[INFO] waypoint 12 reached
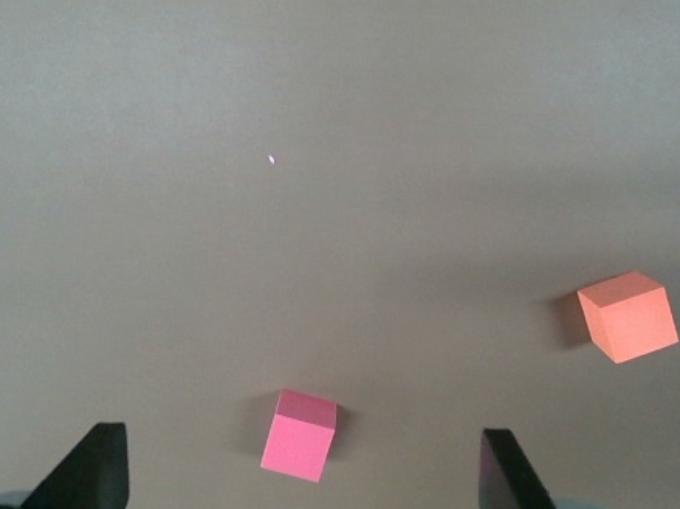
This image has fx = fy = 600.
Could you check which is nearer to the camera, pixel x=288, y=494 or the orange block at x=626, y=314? the orange block at x=626, y=314
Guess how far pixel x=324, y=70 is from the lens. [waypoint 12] around 22.3 inches
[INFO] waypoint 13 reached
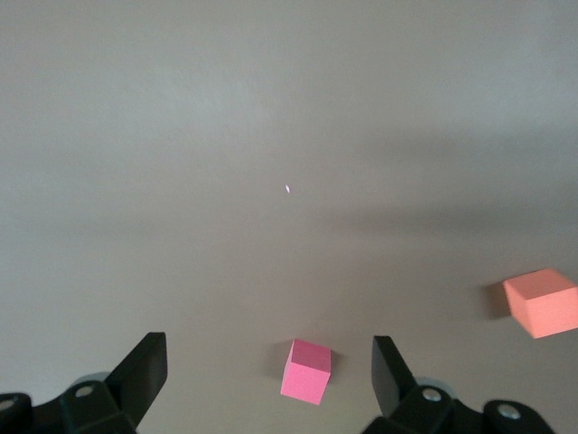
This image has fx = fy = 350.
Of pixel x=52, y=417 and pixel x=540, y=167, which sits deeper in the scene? pixel x=540, y=167
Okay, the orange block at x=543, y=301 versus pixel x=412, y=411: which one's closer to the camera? pixel x=412, y=411
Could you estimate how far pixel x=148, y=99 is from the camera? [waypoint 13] around 18.3 inches
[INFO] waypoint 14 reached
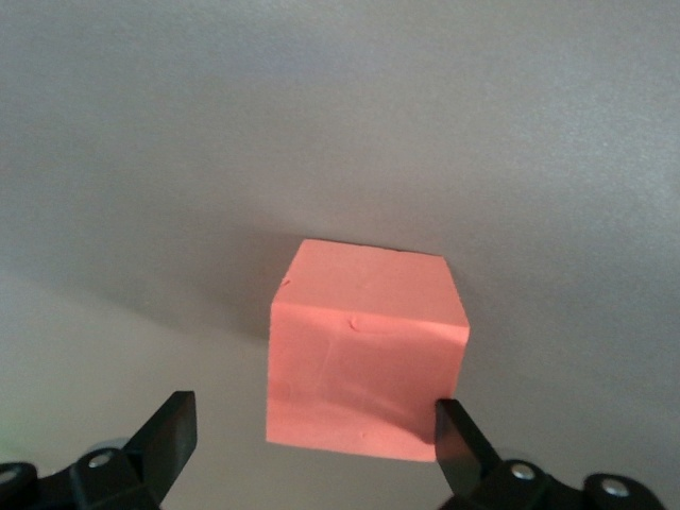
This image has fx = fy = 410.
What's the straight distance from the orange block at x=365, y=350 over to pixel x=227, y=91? around 4.5 inches
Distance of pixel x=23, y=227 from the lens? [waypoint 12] around 23.6 inches
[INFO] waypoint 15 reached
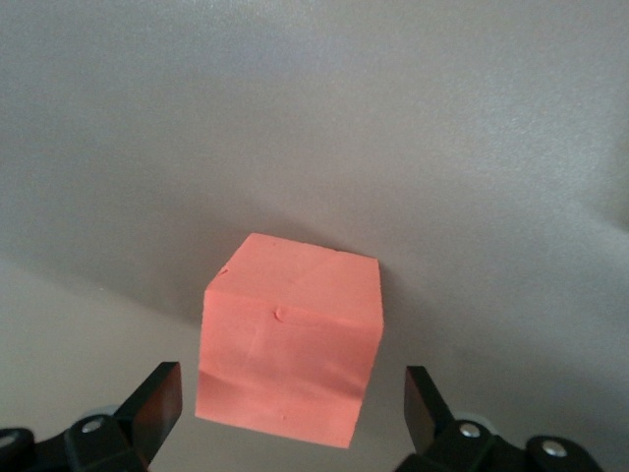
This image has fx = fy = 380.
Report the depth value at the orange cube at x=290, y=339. around 4.9 inches
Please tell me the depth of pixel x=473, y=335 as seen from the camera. around 7.4 inches
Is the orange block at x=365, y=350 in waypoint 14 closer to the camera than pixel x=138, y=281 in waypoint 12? yes
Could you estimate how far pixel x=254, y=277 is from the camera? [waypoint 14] around 7.6 inches
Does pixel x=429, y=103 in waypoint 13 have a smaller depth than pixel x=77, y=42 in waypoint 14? no
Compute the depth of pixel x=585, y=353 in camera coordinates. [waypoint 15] around 7.3 inches
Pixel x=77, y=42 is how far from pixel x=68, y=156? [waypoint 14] around 1.9 inches
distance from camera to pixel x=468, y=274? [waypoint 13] around 19.6 inches
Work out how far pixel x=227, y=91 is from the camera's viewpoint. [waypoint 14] around 6.4 inches
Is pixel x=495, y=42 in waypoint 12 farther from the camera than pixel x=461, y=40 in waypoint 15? yes
